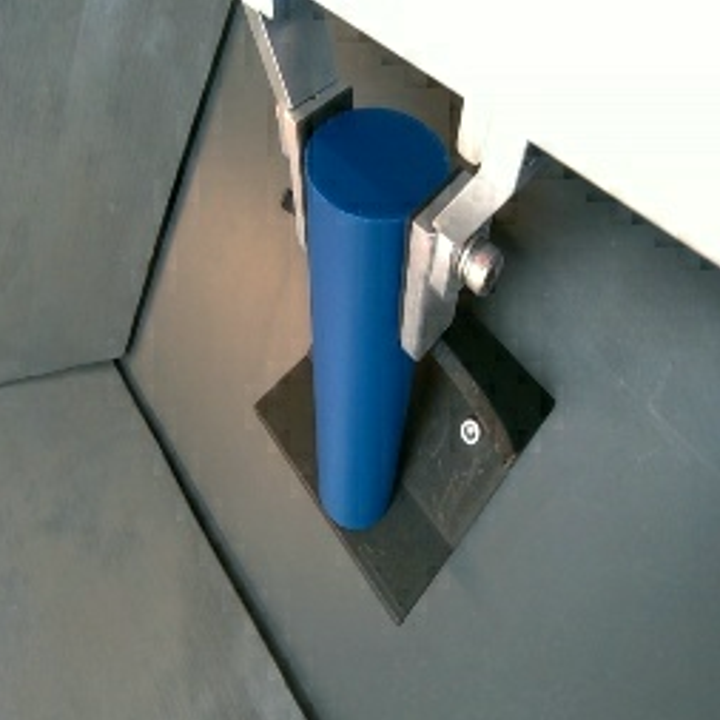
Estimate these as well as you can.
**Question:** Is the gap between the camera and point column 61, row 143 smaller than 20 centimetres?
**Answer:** No.

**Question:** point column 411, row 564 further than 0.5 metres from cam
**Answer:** No.

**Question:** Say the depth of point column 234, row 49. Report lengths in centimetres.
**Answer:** Roughly 29.6 centimetres from the viewpoint.

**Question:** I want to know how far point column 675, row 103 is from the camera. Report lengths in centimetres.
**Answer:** Depth: 5.7 centimetres.

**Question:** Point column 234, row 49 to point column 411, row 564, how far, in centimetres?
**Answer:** About 26.9 centimetres.

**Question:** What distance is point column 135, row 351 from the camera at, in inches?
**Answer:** 15.1 inches, roughly.

